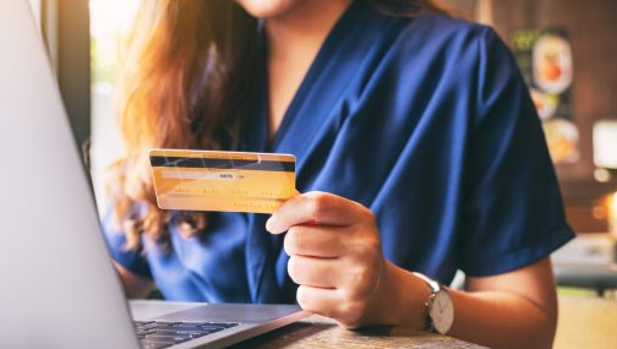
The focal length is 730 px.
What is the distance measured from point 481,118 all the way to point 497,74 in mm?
69

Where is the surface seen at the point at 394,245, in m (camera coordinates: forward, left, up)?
(0.93, -0.11, -0.09)

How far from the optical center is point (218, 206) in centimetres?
53

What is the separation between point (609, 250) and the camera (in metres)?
3.54

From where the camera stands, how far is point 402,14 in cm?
106

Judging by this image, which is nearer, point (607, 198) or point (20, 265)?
point (20, 265)

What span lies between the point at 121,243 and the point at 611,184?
346 centimetres

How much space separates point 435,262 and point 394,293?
28 cm

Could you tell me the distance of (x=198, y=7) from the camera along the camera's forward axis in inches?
45.9

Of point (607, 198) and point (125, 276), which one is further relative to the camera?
point (607, 198)

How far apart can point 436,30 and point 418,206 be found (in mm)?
261

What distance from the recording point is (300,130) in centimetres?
100

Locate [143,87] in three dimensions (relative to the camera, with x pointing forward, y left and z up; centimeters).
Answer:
(115, 26, 14)

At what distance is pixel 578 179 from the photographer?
4108mm

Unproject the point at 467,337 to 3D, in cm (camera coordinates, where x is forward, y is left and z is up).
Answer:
(76, -17, -17)

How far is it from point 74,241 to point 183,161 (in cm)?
12

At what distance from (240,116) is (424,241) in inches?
13.6

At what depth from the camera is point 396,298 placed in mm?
667

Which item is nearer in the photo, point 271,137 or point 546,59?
point 271,137

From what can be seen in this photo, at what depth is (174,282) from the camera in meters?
1.05

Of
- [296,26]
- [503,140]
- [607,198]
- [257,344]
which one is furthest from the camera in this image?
[607,198]

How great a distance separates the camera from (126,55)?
1205mm

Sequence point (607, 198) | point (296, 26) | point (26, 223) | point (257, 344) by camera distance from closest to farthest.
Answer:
point (26, 223) < point (257, 344) < point (296, 26) < point (607, 198)
